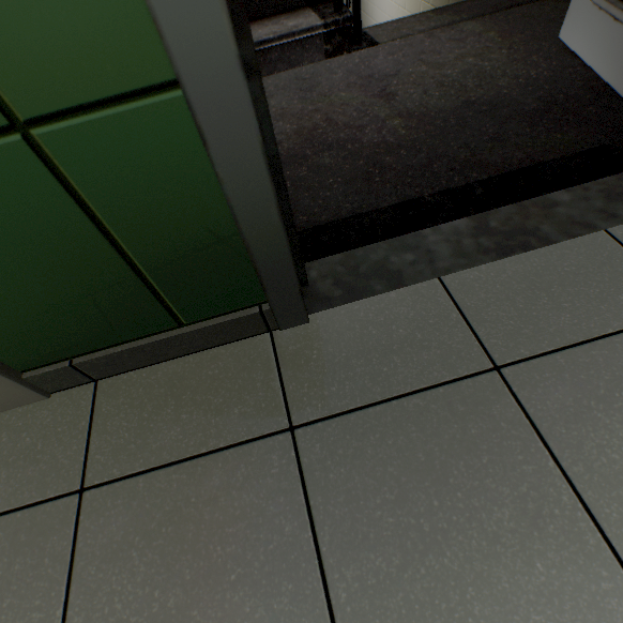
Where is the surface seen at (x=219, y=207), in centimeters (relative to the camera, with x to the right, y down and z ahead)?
(-17, -19, 64)

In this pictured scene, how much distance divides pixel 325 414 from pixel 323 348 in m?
0.18

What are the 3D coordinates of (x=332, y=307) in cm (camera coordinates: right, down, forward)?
(6, -1, 97)

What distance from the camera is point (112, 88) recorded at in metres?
0.47

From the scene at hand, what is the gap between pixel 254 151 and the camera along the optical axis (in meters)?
0.55

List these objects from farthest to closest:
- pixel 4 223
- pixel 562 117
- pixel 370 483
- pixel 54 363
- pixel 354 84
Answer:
1. pixel 354 84
2. pixel 562 117
3. pixel 54 363
4. pixel 370 483
5. pixel 4 223

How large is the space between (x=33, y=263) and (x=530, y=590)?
105 cm

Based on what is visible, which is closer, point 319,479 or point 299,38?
point 319,479

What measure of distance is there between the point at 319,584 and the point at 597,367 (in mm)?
750

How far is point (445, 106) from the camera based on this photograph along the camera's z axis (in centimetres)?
151

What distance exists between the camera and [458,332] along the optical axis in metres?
0.87

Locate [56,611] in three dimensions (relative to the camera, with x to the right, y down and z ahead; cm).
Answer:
(-49, 58, 65)

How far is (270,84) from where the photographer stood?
1.91 meters

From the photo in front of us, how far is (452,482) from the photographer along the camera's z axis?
2.24 feet

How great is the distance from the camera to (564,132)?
1289 mm

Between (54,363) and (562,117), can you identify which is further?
(562,117)

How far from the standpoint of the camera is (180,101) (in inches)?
19.6

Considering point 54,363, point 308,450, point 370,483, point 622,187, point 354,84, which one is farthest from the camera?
point 354,84

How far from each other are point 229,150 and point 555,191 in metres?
1.09

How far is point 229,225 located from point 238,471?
0.53 m

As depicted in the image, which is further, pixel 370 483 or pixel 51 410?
pixel 51 410

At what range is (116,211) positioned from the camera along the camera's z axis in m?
0.60

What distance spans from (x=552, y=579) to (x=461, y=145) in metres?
1.34
